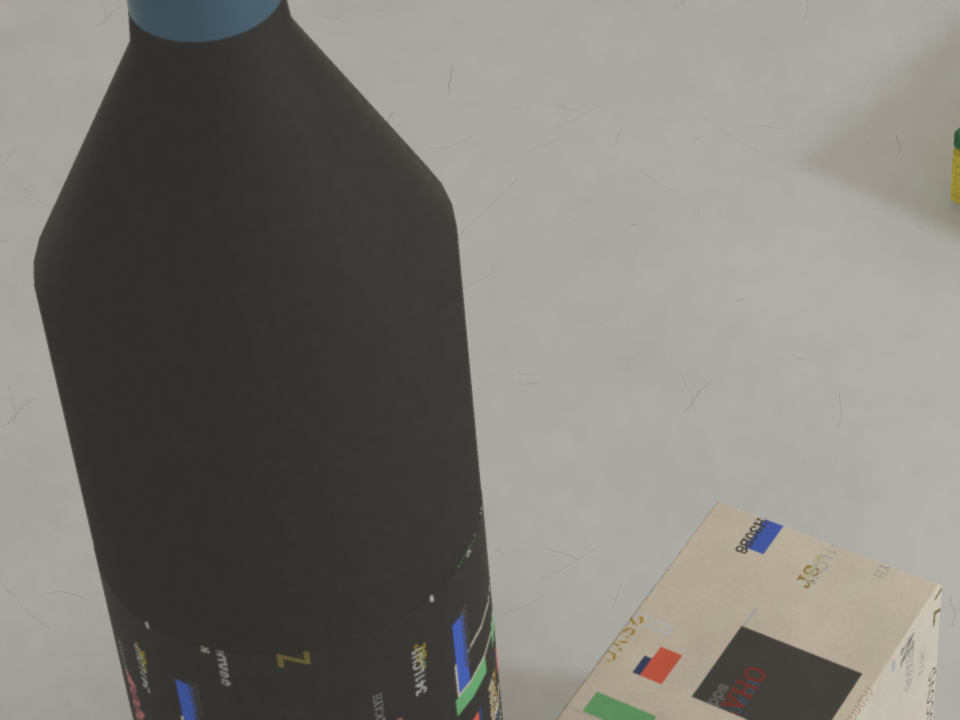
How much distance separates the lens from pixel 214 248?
538 mm

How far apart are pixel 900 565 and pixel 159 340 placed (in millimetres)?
333

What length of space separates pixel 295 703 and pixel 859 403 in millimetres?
308

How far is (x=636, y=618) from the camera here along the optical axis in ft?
2.308

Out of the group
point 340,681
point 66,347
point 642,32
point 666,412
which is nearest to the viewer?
point 66,347

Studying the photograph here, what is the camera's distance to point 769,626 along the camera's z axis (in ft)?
2.292

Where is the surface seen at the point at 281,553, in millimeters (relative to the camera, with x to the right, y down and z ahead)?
(-41, 40, 577)

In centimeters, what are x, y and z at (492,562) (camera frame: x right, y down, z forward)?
(0.4, 6.0, 82.6)

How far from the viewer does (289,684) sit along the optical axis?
604 mm

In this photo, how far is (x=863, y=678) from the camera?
68.4 centimetres

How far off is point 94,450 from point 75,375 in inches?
0.80

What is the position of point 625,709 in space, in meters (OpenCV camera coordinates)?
(0.036, 0.085, 0.682)

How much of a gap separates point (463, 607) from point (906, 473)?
0.257 metres

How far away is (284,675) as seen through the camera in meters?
0.602

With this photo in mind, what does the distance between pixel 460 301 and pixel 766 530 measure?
0.171m

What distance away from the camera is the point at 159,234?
540 millimetres

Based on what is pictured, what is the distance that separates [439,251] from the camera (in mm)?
566

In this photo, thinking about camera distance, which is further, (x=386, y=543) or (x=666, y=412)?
(x=666, y=412)

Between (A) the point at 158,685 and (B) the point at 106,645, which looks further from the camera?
(B) the point at 106,645

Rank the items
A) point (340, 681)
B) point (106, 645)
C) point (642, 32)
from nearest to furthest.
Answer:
point (340, 681) < point (106, 645) < point (642, 32)

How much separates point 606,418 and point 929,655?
0.179m

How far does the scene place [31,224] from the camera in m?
0.957

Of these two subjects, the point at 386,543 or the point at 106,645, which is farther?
the point at 106,645
